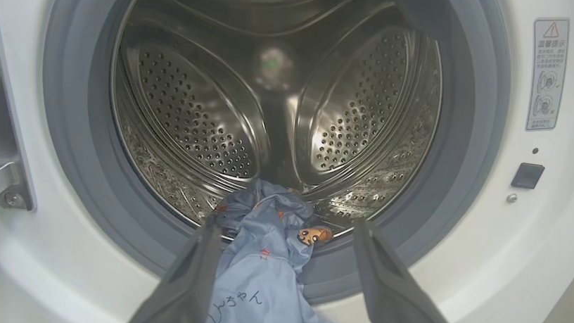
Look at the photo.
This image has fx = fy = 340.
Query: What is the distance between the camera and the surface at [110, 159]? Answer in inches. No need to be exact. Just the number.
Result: 11
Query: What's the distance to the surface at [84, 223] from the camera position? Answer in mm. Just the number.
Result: 278
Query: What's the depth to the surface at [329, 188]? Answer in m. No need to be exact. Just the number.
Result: 0.68
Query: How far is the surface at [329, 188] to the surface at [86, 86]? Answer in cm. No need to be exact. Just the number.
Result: 50
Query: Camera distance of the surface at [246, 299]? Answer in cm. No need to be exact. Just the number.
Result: 30
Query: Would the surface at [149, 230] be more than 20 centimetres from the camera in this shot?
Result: Yes.
